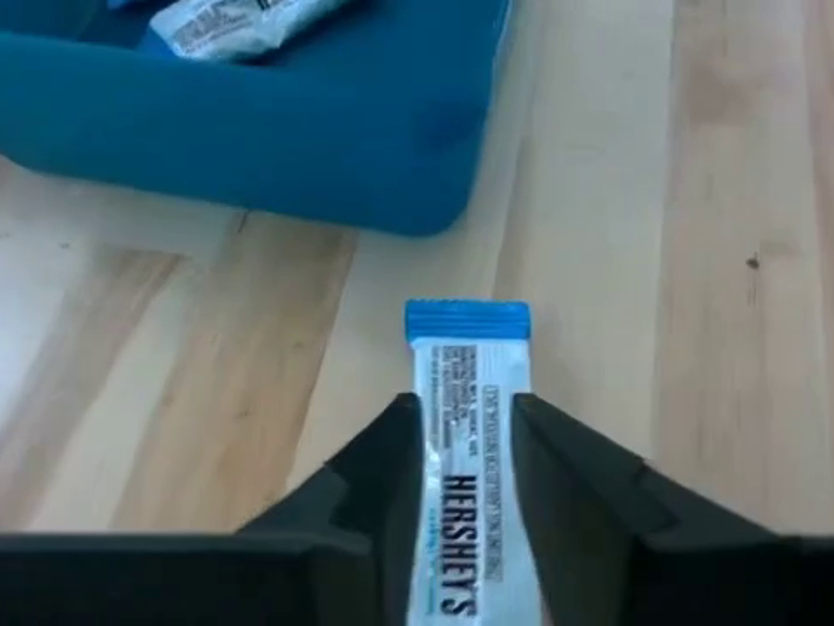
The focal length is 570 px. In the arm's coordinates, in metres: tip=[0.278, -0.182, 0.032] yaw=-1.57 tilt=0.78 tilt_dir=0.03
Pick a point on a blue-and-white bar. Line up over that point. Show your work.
Blue-and-white bar: at (466, 456)
Spot straight below the gripper: (464, 436)
Offset right in the picture ≈ 0.000 m
Offset up in the picture ≈ -0.005 m
Picture right, in the arm's axes = (cos(yaw), sin(yaw)) = (cos(-1.57), sin(-1.57)) = (0.001, -1.000)
Picture up, in the arm's axes = (-sin(yaw), cos(yaw)) = (1.000, 0.001)
Move = offset right * picture right + offset up * picture up = 0.000 * (0.001, -1.000) + (-0.005) * (1.000, 0.001) = (-0.005, 0.000) m
Goal = tip + move = (0.278, -0.182) + (-0.005, 0.000) = (0.273, -0.182) m
Distance to move = sqrt((-0.005)^2 + 0.000^2) = 0.005 m
Lined up to begin with (within 0.02 m)? 0.005 < 0.02, so yes
